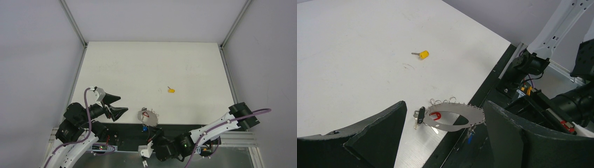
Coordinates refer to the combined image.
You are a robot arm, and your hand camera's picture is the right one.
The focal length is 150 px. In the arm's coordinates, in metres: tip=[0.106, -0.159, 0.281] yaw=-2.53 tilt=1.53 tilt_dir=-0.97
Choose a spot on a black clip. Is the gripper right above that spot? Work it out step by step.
Black clip: at (420, 114)
Going straight down, the gripper lands at: (417, 159)
Gap right in the image ≈ -0.006 m
Gap up in the image ≈ 0.104 m
Image right, in the arm's axes = (cos(yaw), sin(yaw)) = (cos(-2.53), sin(-2.53)) = (-0.819, -0.574)
Image up, in the arm's axes = (-sin(yaw), cos(yaw)) = (0.574, -0.819)
Move = gap right × image right + gap up × image up = -0.006 × (-0.819, -0.574) + 0.104 × (0.574, -0.819) = (0.065, -0.082) m
Target = tip + move = (0.106, -0.159) + (0.065, -0.082) = (0.171, -0.241) m
Length of the move = √(0.065² + (-0.082)²) = 0.105 m
Lined up (within 0.02 m)? 0.105 ≥ 0.02, so no
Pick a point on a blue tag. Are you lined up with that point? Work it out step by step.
Blue tag: at (470, 137)
Going straight down, the gripper lands at: (417, 159)
Gap right in the image ≈ 0.139 m
Gap up in the image ≈ 0.064 m
Image right, in the arm's axes = (cos(yaw), sin(yaw)) = (cos(-2.53), sin(-2.53)) = (-0.819, -0.574)
Image up, in the arm's axes = (-sin(yaw), cos(yaw)) = (0.574, -0.819)
Move = gap right × image right + gap up × image up = 0.139 × (-0.819, -0.574) + 0.064 × (0.574, -0.819) = (-0.077, -0.132) m
Target = tip + move = (0.106, -0.159) + (-0.077, -0.132) = (0.029, -0.291) m
Length of the move = √((-0.077)² + (-0.132)²) = 0.153 m
Lined up (within 0.02 m)? 0.153 ≥ 0.02, so no
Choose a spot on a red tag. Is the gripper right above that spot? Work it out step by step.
Red tag: at (437, 114)
Going straight down, the gripper lands at: (417, 159)
Gap right in the image ≈ 0.042 m
Gap up in the image ≈ 0.118 m
Image right, in the arm's axes = (cos(yaw), sin(yaw)) = (cos(-2.53), sin(-2.53)) = (-0.819, -0.574)
Image up, in the arm's axes = (-sin(yaw), cos(yaw)) = (0.574, -0.819)
Move = gap right × image right + gap up × image up = 0.042 × (-0.819, -0.574) + 0.118 × (0.574, -0.819) = (0.033, -0.121) m
Target = tip + move = (0.106, -0.159) + (0.033, -0.121) = (0.139, -0.280) m
Length of the move = √(0.033² + (-0.121)²) = 0.125 m
Lined up (within 0.02 m)? 0.125 ≥ 0.02, so no
